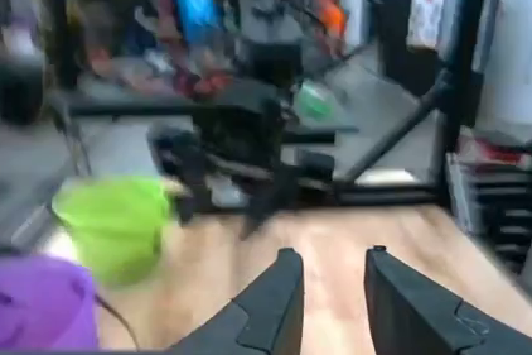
Prompt: The purple bucket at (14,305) closer than 10 inches to the fingertips? (Y/N)
Response: N

